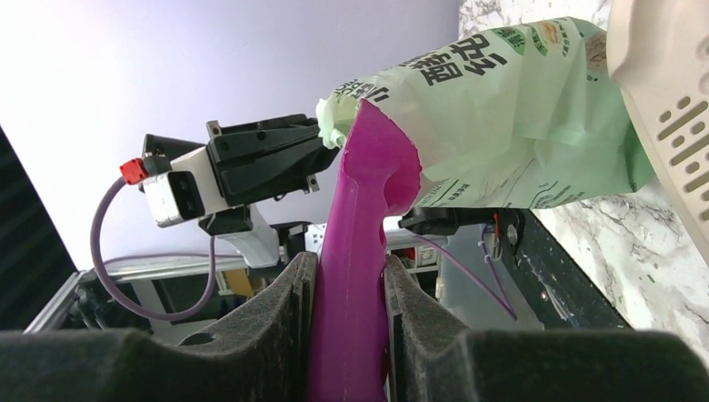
- So how far away from us is point (x=689, y=341) in this picture (m)? Return JSON.
- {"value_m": 0.277}
- So how far away from us is point (x=120, y=14) in this picture (m)? Return JSON.
- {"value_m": 0.721}
- So how far away from us is point (x=114, y=304) in this picture (m)? Return JSON.
- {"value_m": 0.957}
